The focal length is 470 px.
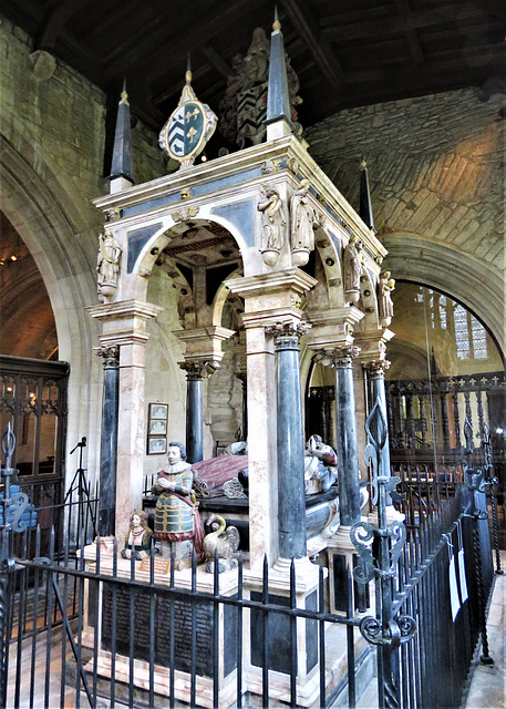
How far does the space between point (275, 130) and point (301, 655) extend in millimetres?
3704

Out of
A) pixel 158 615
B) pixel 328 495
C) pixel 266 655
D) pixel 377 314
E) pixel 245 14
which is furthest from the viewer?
pixel 245 14

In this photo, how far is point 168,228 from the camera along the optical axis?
4.08 meters

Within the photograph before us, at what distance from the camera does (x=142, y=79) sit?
7551 mm

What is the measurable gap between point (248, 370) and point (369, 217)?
3425 mm

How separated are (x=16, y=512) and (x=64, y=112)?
6722 mm

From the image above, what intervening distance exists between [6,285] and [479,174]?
9.83m

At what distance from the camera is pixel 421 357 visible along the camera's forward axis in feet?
29.5

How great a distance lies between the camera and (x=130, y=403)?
4016mm

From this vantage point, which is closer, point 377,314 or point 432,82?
point 377,314

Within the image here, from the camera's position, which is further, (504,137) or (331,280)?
(504,137)

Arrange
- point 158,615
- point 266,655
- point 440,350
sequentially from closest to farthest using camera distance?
1. point 266,655
2. point 158,615
3. point 440,350

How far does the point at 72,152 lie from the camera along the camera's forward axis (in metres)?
7.12

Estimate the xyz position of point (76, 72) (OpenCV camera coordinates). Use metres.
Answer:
(-2.72, -4.36, 7.31)

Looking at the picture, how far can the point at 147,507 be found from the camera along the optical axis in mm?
4367

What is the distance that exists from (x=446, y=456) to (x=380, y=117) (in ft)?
19.5

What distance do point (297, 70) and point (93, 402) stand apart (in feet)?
20.1

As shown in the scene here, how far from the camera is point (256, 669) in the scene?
10.5ft

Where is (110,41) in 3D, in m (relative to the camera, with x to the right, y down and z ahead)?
(-2.13, -4.66, 7.05)

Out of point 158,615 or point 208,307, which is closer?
point 158,615

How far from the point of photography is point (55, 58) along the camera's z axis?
6.90 metres

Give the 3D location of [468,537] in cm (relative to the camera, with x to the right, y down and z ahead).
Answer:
(176, 150, 386)

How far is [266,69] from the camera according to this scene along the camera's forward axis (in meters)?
4.92
